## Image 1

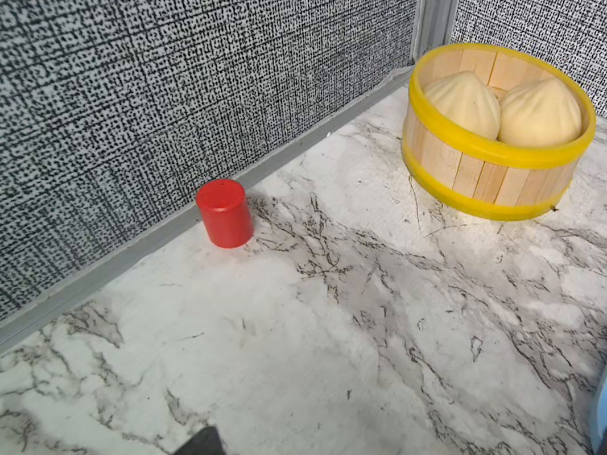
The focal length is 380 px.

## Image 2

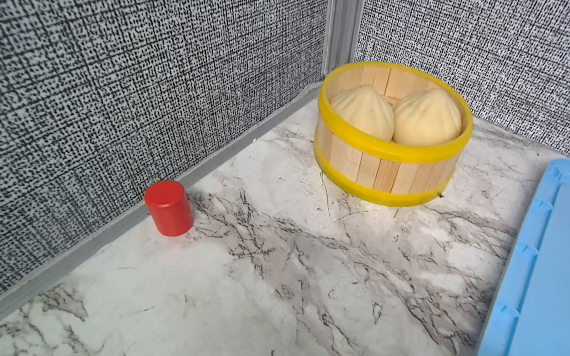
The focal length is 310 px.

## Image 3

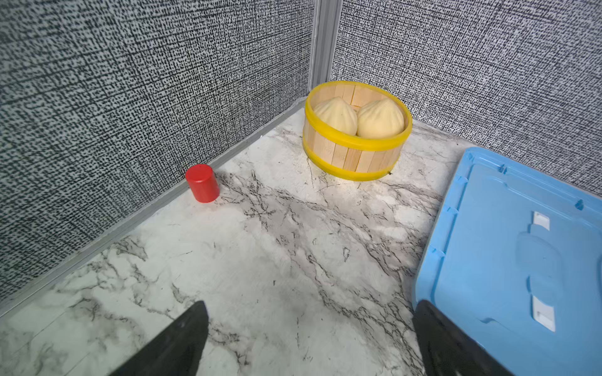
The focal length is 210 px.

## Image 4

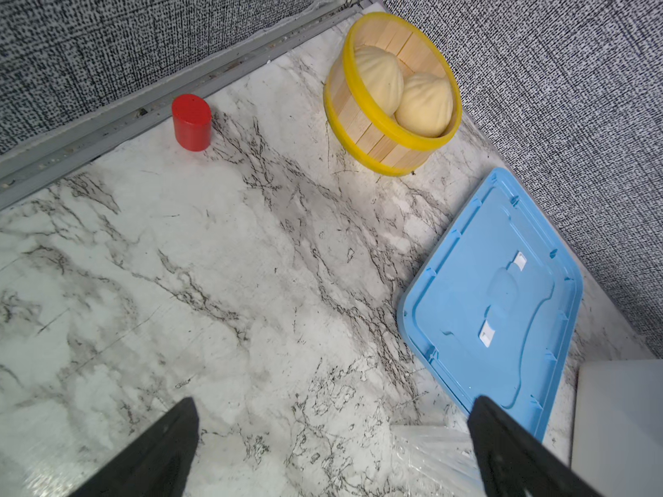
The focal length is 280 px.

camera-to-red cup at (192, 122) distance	23cm.
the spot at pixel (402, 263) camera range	33cm.
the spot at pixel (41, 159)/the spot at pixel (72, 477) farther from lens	The spot at pixel (41, 159).
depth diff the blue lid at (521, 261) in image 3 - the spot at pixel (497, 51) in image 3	-11cm.
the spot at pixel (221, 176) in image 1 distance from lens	41cm.
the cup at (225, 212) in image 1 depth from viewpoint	27cm.
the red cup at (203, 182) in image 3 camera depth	24cm.
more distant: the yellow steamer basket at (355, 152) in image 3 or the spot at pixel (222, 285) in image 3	The yellow steamer basket at (355, 152) in image 3.
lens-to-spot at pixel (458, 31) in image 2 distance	45cm.
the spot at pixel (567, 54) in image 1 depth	41cm.
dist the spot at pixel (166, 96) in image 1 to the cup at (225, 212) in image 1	12cm.
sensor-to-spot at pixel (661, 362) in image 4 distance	34cm.
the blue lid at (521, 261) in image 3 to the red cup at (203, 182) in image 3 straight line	38cm.
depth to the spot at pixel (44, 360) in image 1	25cm.
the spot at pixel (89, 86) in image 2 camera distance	29cm.
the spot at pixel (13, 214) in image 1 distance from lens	30cm.
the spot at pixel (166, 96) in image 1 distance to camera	33cm.
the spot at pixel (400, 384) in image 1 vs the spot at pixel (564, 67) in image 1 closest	The spot at pixel (400, 384) in image 1.
